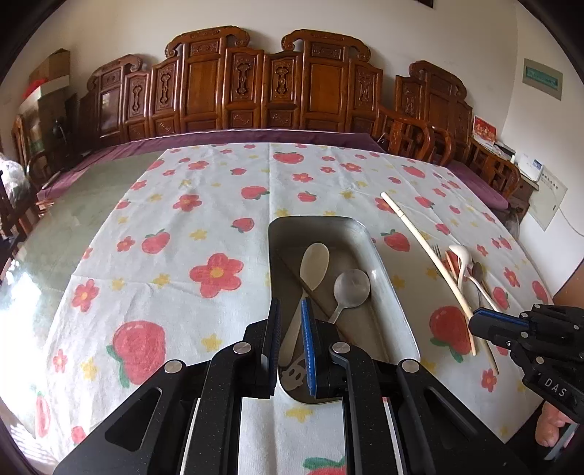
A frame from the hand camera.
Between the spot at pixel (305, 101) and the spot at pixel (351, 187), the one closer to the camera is the spot at pixel (351, 187).
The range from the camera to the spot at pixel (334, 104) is 107.3 cm.
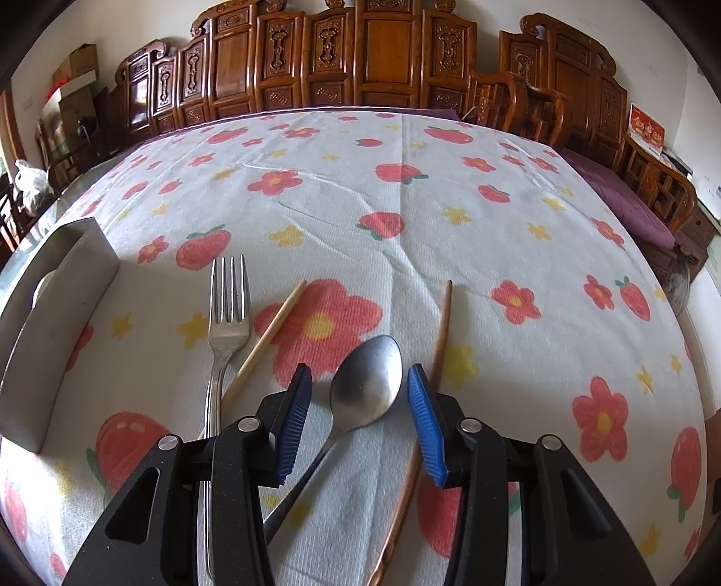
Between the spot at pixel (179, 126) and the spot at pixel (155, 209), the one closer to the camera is the spot at pixel (155, 209).
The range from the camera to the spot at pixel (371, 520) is 8.8 cm.
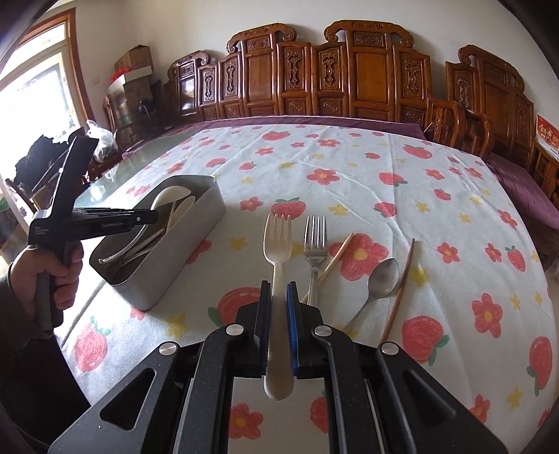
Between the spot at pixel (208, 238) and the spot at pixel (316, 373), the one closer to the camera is the spot at pixel (316, 373).
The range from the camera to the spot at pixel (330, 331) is 7.8 cm.
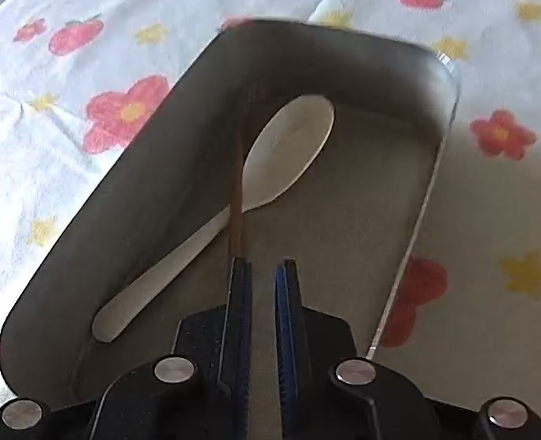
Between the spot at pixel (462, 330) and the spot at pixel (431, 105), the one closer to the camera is the spot at pixel (462, 330).
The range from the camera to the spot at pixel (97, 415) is 7.0 cm.
